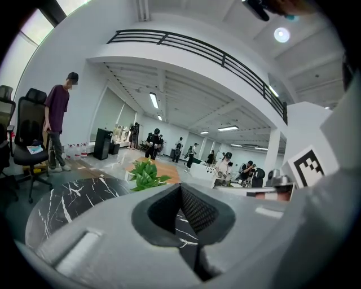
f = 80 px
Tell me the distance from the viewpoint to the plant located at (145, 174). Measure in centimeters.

Approximately 40 cm

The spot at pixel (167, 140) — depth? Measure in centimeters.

Approximately 526 cm

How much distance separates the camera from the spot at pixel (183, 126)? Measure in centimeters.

Approximately 528 cm

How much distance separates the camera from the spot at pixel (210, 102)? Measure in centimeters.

Approximately 240 cm

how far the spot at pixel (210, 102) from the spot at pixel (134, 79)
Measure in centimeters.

Approximately 259 cm

